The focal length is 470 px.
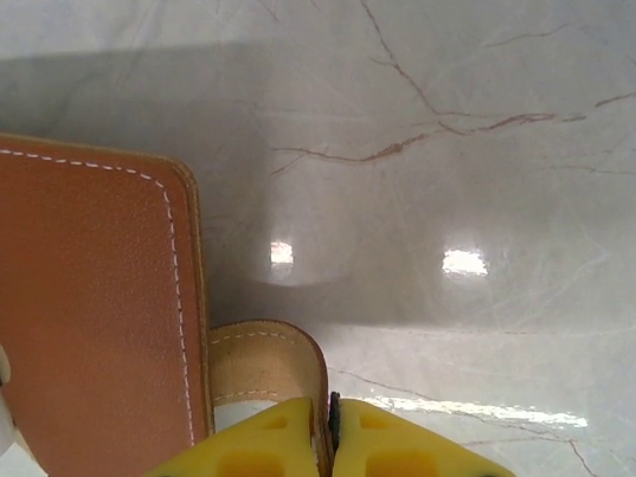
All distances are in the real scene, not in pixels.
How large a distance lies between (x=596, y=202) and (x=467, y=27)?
0.136 ft

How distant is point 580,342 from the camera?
10.3 centimetres

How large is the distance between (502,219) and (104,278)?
0.079 meters

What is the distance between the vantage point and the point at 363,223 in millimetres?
98

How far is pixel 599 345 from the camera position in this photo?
0.338 feet

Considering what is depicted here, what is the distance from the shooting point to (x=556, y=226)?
0.092 m

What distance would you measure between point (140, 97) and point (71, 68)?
0.015 m

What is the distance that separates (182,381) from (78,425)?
0.141 ft

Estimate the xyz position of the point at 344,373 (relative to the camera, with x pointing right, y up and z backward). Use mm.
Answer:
(7, -34, -117)

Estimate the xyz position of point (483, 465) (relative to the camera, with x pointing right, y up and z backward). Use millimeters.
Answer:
(23, -31, -63)

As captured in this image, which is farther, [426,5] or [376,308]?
[376,308]

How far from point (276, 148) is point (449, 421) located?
83 mm

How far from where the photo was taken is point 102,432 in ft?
0.375

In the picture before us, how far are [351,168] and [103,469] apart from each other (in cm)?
10.4

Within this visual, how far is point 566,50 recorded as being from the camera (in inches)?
3.09

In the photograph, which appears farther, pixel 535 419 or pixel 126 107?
pixel 535 419

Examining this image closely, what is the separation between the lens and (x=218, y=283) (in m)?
0.110

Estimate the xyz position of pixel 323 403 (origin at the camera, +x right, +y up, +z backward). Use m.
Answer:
(0.001, -0.031, -0.086)

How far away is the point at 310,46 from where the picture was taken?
84mm

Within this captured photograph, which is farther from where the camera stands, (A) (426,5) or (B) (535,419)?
(B) (535,419)

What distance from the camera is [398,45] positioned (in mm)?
82
